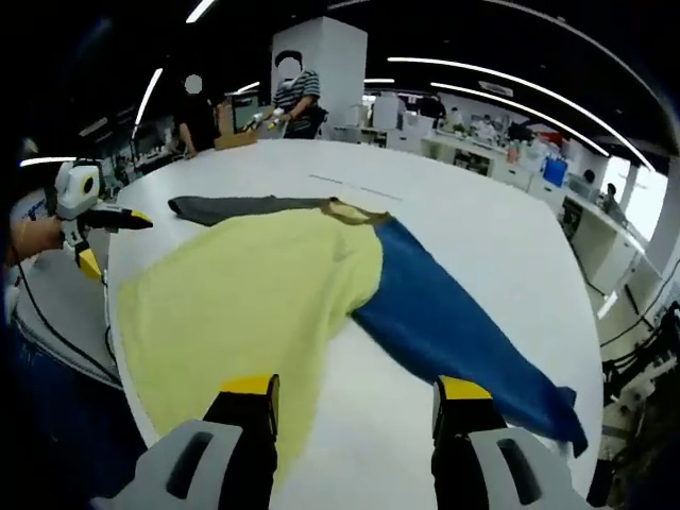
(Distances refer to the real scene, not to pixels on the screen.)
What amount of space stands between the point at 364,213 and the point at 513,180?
2.066 metres

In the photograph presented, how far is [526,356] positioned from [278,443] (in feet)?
0.839

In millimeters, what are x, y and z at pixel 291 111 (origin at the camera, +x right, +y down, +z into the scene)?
(-441, -1214, 1327)

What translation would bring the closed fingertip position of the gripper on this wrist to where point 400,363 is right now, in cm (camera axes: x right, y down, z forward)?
(3.3, 2.6, 5.8)

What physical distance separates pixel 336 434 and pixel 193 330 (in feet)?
0.579

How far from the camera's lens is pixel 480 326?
0.212 metres

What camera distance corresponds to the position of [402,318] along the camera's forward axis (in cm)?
21.9

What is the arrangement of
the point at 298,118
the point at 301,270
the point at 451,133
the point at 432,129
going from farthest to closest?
the point at 451,133
the point at 432,129
the point at 298,118
the point at 301,270

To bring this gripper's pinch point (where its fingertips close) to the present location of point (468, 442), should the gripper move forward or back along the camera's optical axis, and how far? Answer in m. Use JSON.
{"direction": "back", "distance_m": 0.078}

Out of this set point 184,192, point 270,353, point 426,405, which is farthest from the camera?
point 184,192

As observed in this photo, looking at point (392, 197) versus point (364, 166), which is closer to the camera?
point (392, 197)

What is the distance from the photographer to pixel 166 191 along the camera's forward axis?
58.1cm

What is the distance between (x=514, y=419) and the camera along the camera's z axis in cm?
13.1

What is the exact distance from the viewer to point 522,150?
4.768 feet

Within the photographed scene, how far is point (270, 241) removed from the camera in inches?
12.54

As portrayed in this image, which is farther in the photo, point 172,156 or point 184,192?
point 172,156

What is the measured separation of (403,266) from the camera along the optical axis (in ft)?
0.928

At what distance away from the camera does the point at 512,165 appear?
1.527m

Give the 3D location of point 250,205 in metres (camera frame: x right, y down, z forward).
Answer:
(-0.210, -0.141, 0.423)

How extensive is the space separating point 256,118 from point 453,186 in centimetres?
159.2

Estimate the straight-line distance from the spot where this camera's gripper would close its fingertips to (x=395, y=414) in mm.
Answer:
65

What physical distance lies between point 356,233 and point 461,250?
0.557ft

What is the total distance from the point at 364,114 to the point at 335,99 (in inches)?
20.99

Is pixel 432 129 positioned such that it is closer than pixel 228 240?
No

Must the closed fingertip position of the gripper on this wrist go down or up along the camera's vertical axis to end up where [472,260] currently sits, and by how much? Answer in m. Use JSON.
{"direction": "up", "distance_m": 0.074}

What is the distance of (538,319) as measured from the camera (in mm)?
219

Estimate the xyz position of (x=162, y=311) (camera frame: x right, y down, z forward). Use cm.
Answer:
(-23.5, 4.9, 20.5)
